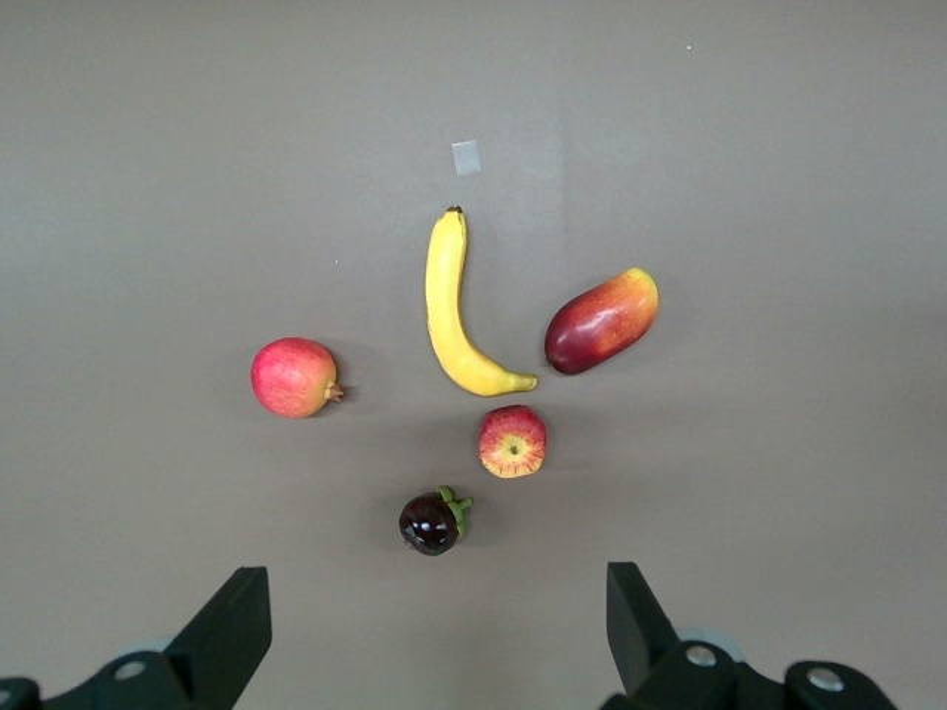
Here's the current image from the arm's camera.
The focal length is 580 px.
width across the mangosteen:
6.4 centimetres
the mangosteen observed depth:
54.7 centimetres
